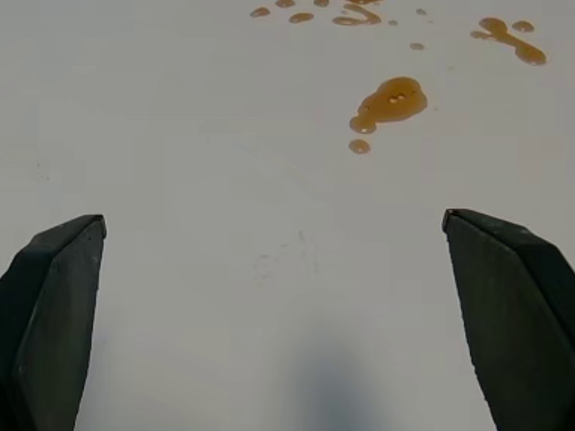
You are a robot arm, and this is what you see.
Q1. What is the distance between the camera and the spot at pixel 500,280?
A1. about 10.3 cm

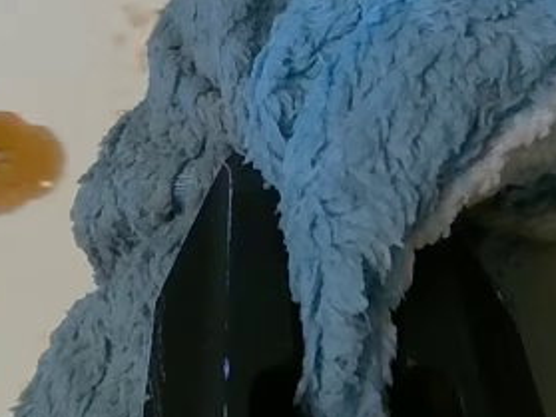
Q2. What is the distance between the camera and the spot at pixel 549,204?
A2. about 11.3 cm

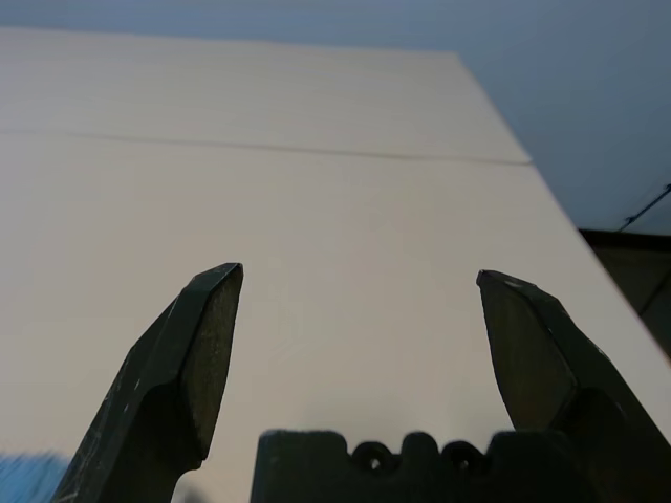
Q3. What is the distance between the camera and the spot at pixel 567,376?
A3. about 7.7 cm

